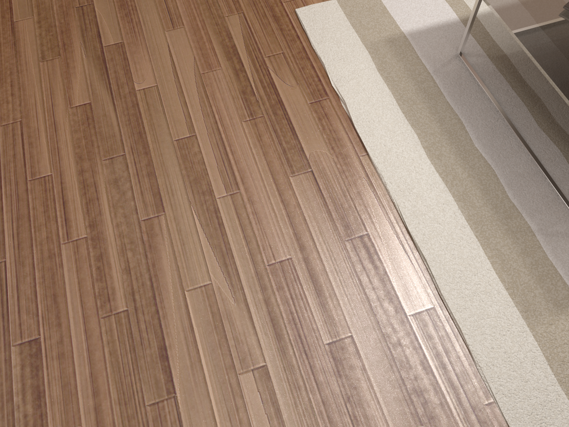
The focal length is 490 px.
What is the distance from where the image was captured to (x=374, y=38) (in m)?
1.99

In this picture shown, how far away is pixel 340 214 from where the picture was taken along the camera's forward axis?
1603 mm

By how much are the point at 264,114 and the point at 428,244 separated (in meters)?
0.75

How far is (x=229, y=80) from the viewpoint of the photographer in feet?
6.25

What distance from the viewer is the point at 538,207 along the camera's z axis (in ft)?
5.21

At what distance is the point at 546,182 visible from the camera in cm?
163

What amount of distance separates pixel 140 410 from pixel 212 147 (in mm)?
882

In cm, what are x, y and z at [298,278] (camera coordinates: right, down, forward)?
(4, 20, 150)

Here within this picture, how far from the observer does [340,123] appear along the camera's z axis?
1.79 metres

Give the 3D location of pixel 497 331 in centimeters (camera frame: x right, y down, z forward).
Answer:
(60, 33, 140)

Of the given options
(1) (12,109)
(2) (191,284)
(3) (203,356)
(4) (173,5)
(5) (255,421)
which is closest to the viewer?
(5) (255,421)

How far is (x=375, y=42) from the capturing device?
1.97 m

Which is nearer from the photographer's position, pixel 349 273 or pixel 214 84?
pixel 349 273

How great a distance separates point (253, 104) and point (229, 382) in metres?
1.00

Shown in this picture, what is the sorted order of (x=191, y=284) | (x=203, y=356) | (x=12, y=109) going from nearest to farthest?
(x=203, y=356), (x=191, y=284), (x=12, y=109)

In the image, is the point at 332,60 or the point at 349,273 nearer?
the point at 349,273

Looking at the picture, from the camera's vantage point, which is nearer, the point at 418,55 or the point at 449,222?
the point at 449,222

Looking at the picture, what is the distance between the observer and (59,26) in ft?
6.84

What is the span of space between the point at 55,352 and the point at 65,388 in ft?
0.37

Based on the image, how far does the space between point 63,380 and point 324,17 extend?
1.64m

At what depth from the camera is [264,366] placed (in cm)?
137

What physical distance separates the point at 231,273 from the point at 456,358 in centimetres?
69

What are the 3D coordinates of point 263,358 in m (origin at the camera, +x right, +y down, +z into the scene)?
(-0.06, 0.41, 1.38)
